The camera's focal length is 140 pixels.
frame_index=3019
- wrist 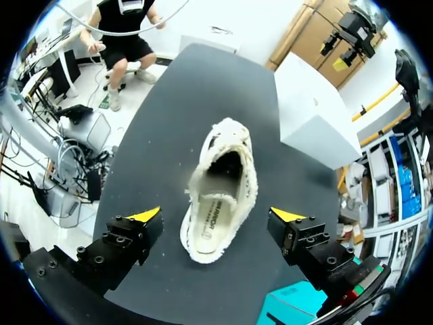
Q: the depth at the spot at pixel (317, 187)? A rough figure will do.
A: about 354 millimetres
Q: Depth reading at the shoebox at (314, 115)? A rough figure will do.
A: about 248 millimetres
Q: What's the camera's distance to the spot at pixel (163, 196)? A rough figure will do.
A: about 236 millimetres
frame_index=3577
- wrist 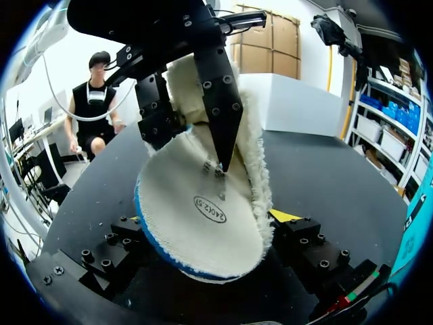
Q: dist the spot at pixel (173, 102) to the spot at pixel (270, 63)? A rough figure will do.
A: about 1531 millimetres
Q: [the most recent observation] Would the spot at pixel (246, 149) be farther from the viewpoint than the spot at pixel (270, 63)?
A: no
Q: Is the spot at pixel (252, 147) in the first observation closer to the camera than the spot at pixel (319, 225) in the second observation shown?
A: no
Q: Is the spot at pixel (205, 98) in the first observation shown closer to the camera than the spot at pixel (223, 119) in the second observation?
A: no
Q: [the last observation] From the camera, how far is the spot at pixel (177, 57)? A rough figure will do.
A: about 85 millimetres
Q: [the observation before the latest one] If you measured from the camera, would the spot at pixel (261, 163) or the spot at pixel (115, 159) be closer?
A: the spot at pixel (115, 159)
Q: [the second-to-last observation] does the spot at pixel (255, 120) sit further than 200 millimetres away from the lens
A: yes
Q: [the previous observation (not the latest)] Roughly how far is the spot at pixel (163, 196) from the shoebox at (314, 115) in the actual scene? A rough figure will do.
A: about 346 millimetres
